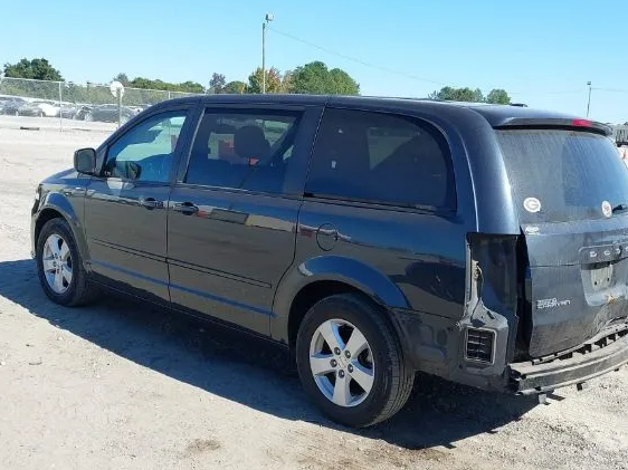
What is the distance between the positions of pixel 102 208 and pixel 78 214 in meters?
0.41

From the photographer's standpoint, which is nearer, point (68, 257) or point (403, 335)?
point (403, 335)

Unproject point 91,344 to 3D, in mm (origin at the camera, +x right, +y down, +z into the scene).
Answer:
(-1727, 850, 5887)

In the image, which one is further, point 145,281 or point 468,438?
point 145,281

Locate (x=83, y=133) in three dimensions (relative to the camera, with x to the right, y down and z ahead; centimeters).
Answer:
(-1057, -465, 3537)

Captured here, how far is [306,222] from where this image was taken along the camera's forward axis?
181 inches

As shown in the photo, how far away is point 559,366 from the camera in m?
4.02

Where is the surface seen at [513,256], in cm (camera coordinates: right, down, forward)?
(102, 11, 382)

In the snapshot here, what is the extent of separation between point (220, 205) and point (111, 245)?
147cm

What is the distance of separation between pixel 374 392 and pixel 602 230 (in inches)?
62.8

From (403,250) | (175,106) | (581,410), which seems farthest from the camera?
(175,106)

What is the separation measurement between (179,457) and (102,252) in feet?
8.83

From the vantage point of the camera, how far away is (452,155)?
4047mm

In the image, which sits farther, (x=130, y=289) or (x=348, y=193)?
(x=130, y=289)

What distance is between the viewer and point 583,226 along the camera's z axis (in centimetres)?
416

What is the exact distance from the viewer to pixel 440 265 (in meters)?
3.93

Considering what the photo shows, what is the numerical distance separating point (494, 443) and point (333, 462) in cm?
100

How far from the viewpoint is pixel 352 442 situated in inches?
169

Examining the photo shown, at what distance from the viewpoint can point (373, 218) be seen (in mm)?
4275

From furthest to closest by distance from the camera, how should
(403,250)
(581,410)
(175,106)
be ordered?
(175,106)
(581,410)
(403,250)

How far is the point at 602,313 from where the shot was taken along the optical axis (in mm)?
4271

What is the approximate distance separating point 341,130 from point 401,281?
3.61 feet

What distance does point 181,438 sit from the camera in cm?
428
